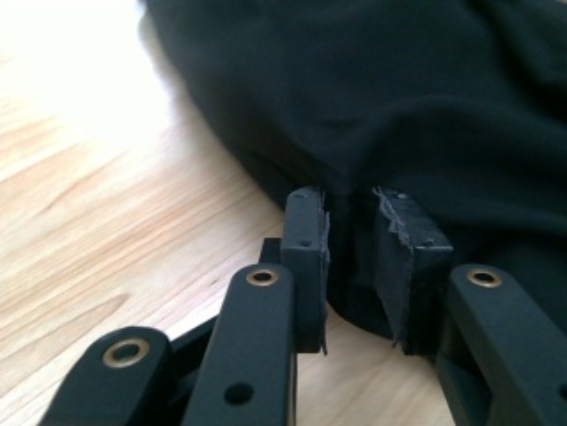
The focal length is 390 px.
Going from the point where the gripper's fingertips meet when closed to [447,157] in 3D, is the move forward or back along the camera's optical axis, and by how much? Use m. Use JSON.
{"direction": "forward", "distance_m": 0.037}

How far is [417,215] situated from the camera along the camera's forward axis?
0.089 meters

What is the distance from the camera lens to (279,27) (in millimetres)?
177

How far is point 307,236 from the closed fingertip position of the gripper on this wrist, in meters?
0.032

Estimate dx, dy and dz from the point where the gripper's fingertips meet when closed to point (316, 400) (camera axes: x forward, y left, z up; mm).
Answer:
(11, 7, -57)

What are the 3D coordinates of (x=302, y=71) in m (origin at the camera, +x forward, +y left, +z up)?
(0.169, -0.008, 0.062)

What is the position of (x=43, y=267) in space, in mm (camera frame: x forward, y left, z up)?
(138, 83, -19)

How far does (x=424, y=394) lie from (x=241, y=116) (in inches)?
4.88

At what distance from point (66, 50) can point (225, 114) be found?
0.090 m

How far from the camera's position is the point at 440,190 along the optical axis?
0.476 feet

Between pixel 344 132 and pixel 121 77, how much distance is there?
111 mm

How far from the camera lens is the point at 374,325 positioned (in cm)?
11.9

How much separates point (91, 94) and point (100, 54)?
0.027m

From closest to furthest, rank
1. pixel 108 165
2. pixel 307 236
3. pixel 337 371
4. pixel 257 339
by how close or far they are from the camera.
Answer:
pixel 257 339 < pixel 307 236 < pixel 337 371 < pixel 108 165

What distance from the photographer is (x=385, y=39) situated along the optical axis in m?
0.182

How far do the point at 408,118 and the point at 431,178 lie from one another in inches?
1.06

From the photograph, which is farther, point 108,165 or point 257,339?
point 108,165

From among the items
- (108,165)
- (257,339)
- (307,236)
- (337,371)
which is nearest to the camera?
(257,339)

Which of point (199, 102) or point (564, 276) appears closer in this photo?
point (564, 276)

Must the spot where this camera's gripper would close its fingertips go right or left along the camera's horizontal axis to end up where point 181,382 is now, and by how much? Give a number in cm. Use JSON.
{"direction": "left", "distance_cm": 3.5}

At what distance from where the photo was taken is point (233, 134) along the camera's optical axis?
0.546 feet

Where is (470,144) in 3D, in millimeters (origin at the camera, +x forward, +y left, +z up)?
(146, -74, 27)

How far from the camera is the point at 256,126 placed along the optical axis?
0.154 m

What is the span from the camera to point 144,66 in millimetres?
188

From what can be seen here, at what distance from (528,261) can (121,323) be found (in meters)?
0.143

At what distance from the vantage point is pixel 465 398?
66mm

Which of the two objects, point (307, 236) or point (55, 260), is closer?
point (307, 236)
